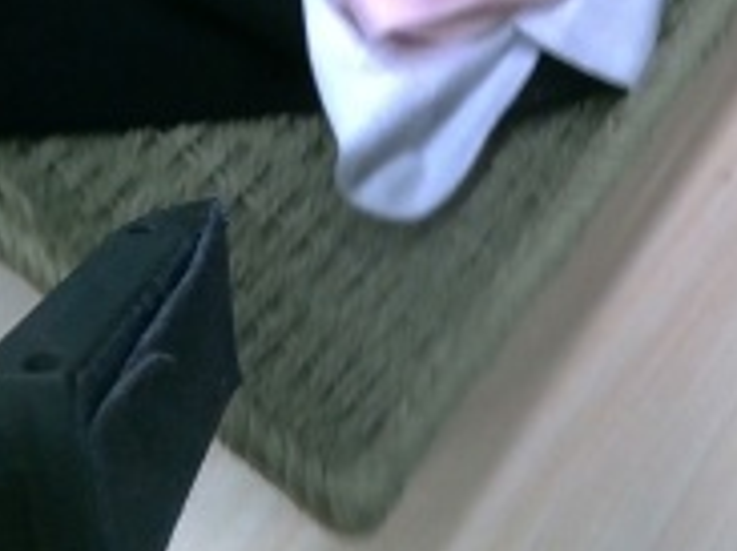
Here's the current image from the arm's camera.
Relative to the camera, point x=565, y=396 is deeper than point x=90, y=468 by 190 mm.
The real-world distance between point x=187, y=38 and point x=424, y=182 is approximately 82 mm.
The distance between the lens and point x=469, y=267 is 261 mm.
